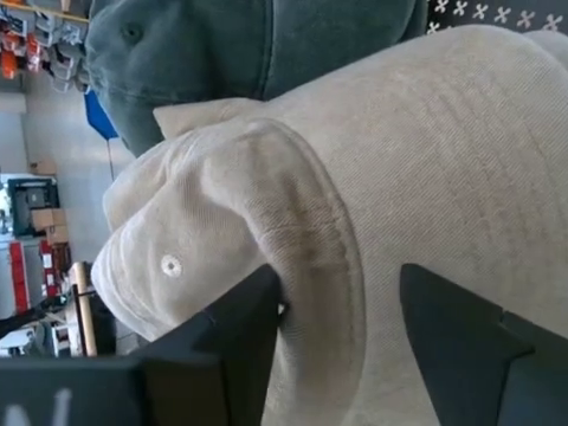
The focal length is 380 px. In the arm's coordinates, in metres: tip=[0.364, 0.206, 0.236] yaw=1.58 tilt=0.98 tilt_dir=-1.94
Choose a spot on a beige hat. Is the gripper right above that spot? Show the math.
Beige hat: pixel (424, 178)
Spot straight below the gripper: (343, 283)
Error right in the image ≈ 0.014 m
Error up in the image ≈ 0.030 m
Image right, in the arm's axes = (cos(yaw), sin(yaw)) = (cos(1.58), sin(1.58)) = (-0.009, 1.000)
Image up, in the arm's axes = (-sin(yaw), cos(yaw)) = (-1.000, -0.009)
Move = error right * image right + error up * image up = 0.014 * (-0.009, 1.000) + 0.030 * (-1.000, -0.009) = (-0.030, 0.014) m
Goal = tip + move = (0.364, 0.206) + (-0.030, 0.014) = (0.334, 0.220) m
Distance to move = sqrt((-0.030)^2 + 0.014^2) = 0.033 m
Lined up (within 0.02 m)? 0.033 >= 0.02, so no
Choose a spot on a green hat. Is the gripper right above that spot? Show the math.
Green hat: pixel (236, 47)
Spot straight below the gripper: (343, 283)
Error right in the image ≈ -0.106 m
Error up in the image ≈ 0.106 m
Image right, in the arm's axes = (cos(yaw), sin(yaw)) = (cos(1.58), sin(1.58)) = (-0.009, 1.000)
Image up, in the arm's axes = (-sin(yaw), cos(yaw)) = (-1.000, -0.009)
Move = error right * image right + error up * image up = -0.106 * (-0.009, 1.000) + 0.106 * (-1.000, -0.009) = (-0.105, -0.107) m
Goal = tip + move = (0.364, 0.206) + (-0.105, -0.107) = (0.259, 0.099) m
Distance to move = sqrt((-0.105)^2 + (-0.107)^2) = 0.150 m
Lined up (within 0.02 m)? 0.150 >= 0.02, so no
